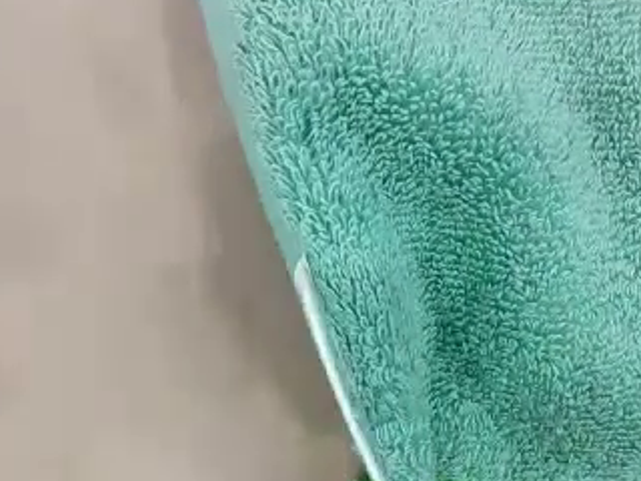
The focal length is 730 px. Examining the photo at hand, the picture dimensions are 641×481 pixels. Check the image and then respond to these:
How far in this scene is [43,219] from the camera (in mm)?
138

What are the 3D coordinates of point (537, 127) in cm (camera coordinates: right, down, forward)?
(3.6, -2.0, 12.0)

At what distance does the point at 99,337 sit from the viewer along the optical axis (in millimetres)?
144

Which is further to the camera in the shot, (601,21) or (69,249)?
(69,249)

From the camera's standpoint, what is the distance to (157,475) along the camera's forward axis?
0.495ft

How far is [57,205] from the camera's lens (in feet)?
0.449

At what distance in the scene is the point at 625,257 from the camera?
12.3cm

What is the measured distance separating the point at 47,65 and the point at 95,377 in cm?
6.4

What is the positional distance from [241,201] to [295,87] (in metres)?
0.025

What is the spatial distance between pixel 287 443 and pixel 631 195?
0.084 meters

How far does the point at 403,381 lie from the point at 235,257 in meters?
0.039

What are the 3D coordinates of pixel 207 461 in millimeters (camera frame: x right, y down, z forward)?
(-25, 47, 149)

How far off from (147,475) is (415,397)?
0.065 m

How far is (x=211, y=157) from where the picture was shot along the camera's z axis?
13.3 centimetres

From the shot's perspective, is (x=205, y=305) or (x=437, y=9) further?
(x=205, y=305)

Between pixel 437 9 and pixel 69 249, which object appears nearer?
pixel 437 9

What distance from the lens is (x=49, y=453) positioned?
0.152m

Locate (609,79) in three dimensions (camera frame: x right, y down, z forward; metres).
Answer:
(0.049, -0.029, 0.118)

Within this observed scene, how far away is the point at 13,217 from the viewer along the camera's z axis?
0.138m

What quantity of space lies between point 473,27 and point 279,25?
0.032 m

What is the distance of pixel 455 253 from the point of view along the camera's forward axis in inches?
4.96
